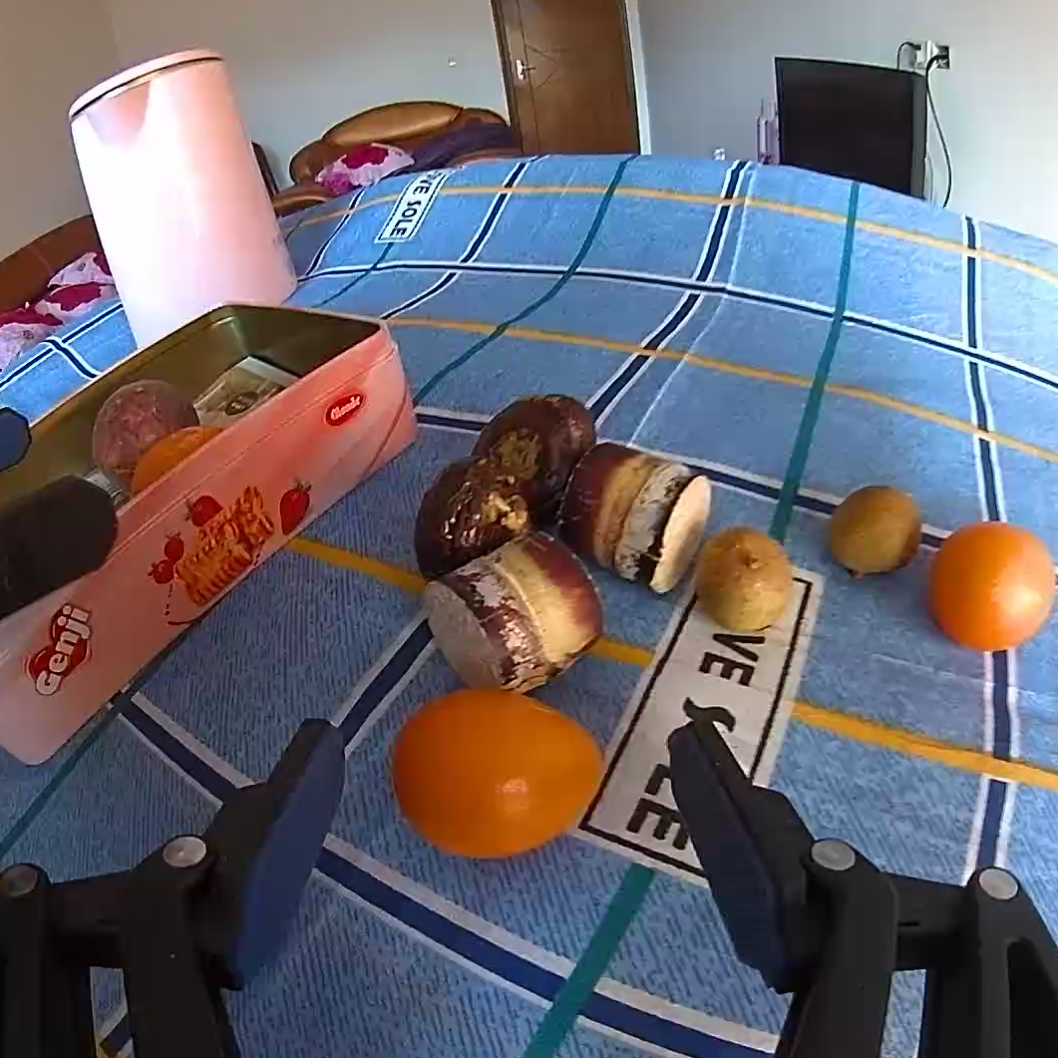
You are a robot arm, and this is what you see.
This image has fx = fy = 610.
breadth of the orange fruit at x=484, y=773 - 0.041m
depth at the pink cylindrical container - 0.306m
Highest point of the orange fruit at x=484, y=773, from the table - 0.027m
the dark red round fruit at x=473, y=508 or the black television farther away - the black television
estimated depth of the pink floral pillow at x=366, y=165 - 2.786m
